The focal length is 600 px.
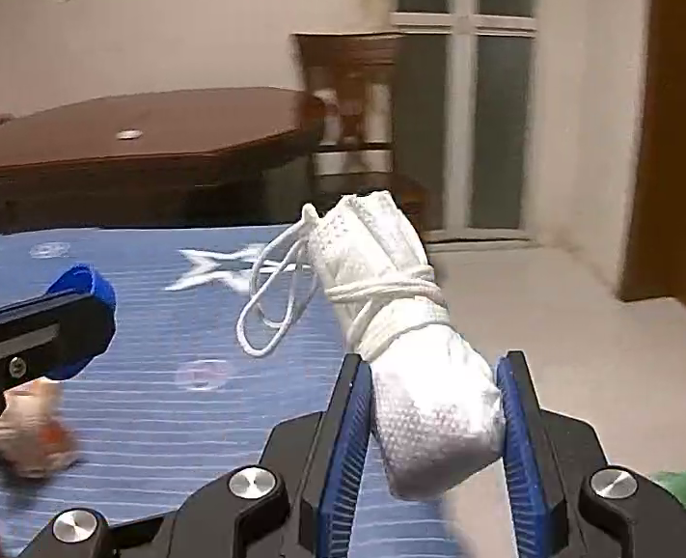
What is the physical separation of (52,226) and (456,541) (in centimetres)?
126.5

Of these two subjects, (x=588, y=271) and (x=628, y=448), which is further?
(x=588, y=271)

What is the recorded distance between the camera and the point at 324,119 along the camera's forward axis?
1.54m

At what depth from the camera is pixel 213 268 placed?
69.5 cm

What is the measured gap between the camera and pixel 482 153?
2533mm

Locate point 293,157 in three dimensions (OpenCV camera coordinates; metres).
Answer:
(-0.123, -0.292, 1.426)

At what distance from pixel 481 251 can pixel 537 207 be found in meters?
0.34

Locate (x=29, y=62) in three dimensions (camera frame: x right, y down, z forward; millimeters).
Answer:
(-1360, -857, 2140)

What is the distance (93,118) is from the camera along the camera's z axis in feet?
5.49

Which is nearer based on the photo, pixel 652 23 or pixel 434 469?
pixel 434 469

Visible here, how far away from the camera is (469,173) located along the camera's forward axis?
2570 millimetres

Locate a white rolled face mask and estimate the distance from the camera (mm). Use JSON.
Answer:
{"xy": [425, 392], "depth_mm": 126}

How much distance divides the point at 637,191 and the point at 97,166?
1.75 meters

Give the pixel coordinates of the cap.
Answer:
(83, 286)

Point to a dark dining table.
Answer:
[146,141]

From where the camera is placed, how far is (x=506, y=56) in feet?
7.71

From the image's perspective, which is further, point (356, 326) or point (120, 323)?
point (120, 323)

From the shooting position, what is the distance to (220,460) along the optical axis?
401 mm

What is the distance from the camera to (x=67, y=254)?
29.53 inches

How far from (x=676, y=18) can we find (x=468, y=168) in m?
1.14
